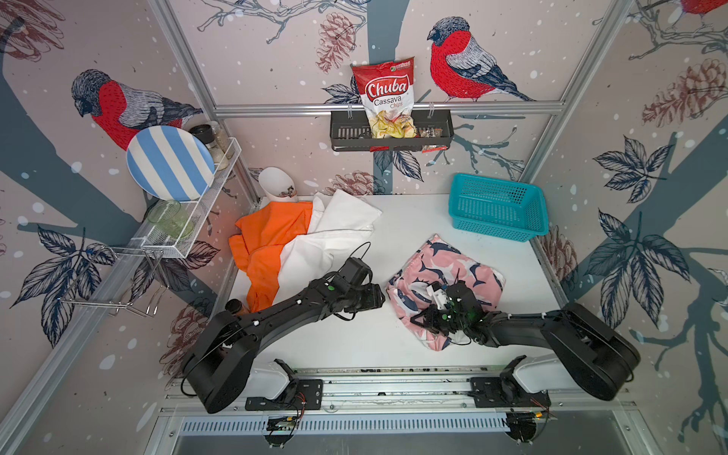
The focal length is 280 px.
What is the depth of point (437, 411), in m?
0.731
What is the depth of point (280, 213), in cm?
110.0
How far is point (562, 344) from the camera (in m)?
0.451
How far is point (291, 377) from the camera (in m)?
0.644
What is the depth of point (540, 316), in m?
0.540
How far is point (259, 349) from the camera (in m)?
0.434
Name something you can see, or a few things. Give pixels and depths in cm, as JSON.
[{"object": "teal plastic basket", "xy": [510, 209], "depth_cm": 117.9}, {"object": "orange cloth", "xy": [261, 236], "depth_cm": 107.5}, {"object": "white patterned cup", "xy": [278, 186], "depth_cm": 112.3}]
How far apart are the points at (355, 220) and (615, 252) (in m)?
0.843
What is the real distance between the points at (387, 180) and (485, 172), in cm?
43.6
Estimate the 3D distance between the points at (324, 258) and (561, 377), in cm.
75.4
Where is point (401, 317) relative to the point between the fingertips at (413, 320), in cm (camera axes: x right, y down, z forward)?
-3.7, -0.6, 0.3
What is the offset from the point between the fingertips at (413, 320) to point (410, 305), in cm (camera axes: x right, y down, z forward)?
-1.1, -5.4, -2.9
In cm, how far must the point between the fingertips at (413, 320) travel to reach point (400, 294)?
10.3
